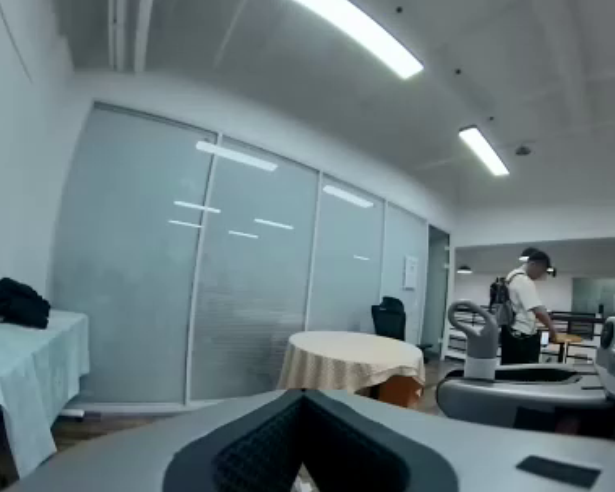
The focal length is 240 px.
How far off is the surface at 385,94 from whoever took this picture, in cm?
~275.2 centimeters
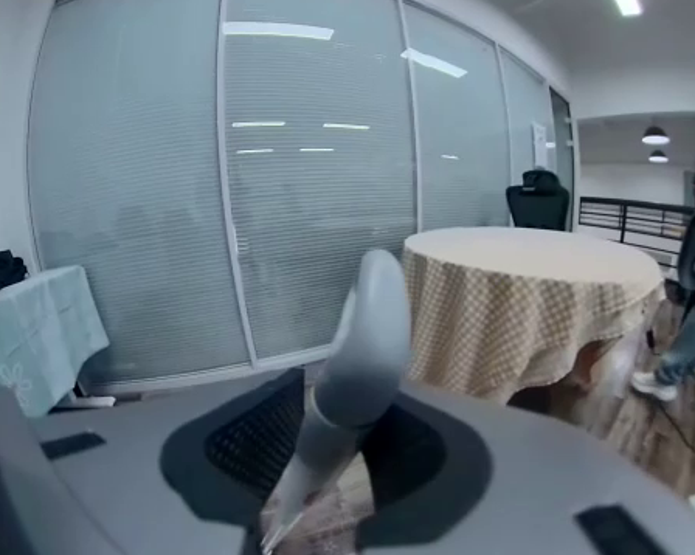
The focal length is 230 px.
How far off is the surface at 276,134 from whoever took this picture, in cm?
~95.5 centimeters
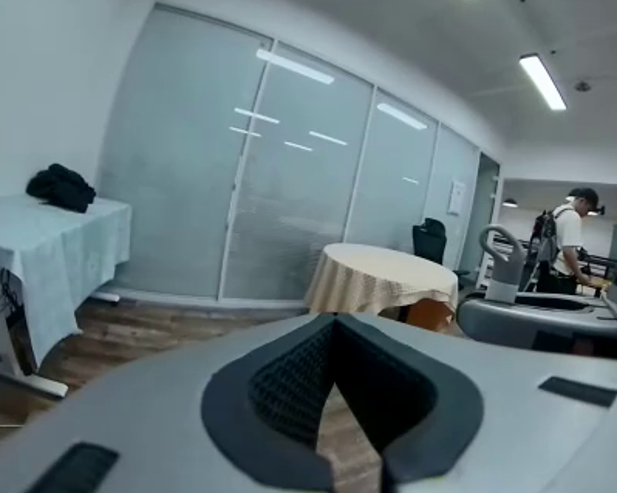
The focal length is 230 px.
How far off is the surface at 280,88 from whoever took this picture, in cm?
~166.8 centimeters
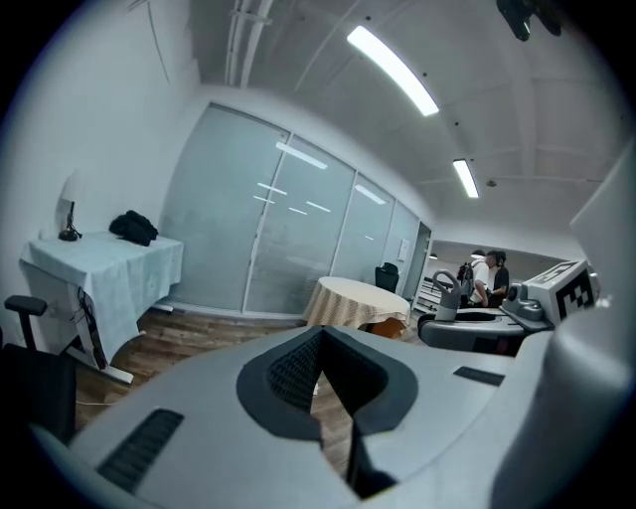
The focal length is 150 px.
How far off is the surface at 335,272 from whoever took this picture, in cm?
~221.1 centimeters
